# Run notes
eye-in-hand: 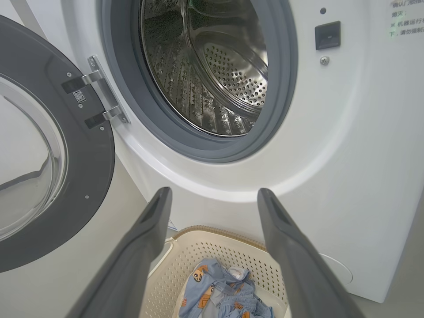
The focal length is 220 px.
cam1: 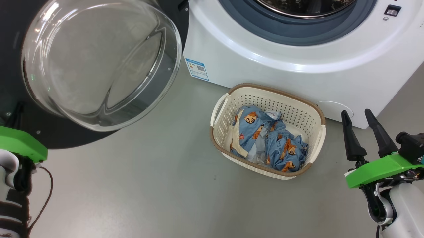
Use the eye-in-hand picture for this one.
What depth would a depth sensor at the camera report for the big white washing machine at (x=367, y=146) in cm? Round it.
About 23 cm
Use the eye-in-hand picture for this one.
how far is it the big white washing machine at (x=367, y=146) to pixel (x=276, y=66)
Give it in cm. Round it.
About 13 cm
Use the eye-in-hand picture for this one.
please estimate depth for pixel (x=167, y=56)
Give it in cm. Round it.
About 56 cm
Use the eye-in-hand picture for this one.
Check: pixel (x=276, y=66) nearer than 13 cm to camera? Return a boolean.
False
